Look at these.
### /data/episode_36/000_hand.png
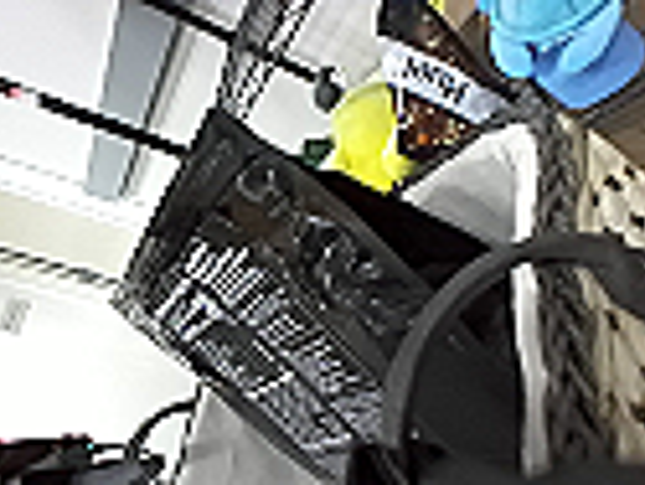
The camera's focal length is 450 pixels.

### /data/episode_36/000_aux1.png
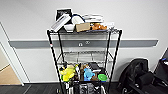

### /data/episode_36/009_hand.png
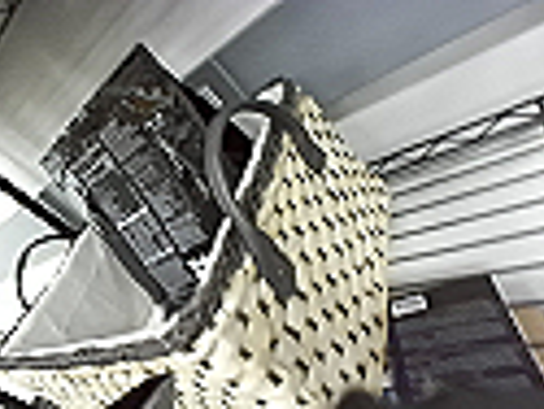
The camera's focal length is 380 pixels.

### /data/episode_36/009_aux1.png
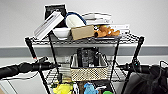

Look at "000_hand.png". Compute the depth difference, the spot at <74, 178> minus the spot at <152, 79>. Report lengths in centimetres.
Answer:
The spot at <74, 178> sits 44.4 cm further back.
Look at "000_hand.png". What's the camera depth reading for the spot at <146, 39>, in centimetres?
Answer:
About 103.5 cm from the camera.
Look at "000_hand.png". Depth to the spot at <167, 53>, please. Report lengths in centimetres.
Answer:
109.8 cm or so.
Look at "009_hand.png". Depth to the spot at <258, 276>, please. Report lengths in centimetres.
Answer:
It's 23.2 cm away.
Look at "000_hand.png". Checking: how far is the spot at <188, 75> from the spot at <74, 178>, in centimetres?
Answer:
Somewhere around 69.1 cm.
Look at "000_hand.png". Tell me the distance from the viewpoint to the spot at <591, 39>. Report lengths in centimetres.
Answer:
Roughly 48.3 cm from the viewpoint.
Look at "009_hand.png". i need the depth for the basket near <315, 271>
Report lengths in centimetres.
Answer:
Roughly 27.9 cm from the viewpoint.
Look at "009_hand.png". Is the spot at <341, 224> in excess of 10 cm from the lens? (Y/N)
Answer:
Y
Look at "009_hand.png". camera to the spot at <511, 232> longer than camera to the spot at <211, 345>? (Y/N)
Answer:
Y
